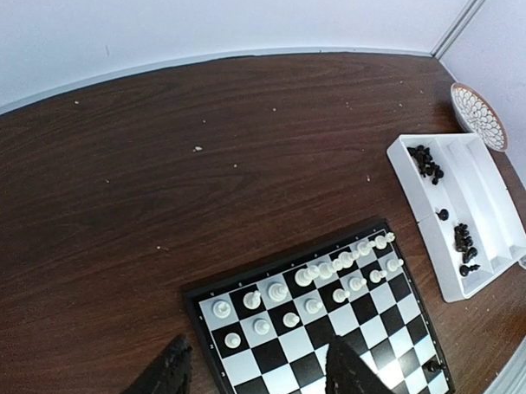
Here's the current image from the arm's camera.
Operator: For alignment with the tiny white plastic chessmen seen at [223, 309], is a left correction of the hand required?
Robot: yes
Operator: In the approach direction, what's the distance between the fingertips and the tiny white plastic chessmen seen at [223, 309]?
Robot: 14.7 cm
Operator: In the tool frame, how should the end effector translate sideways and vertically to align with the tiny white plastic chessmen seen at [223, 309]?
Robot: left 3.7 cm, down 13.2 cm
